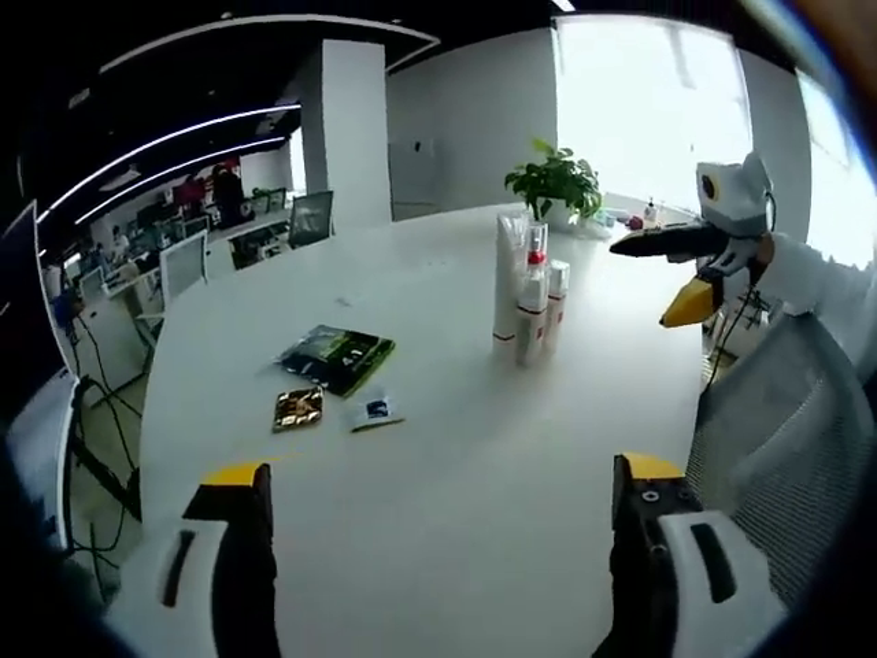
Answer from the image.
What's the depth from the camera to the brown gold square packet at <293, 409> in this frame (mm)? Looks like 298mm.
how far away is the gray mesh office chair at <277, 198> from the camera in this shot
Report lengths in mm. The depth is 2949mm.
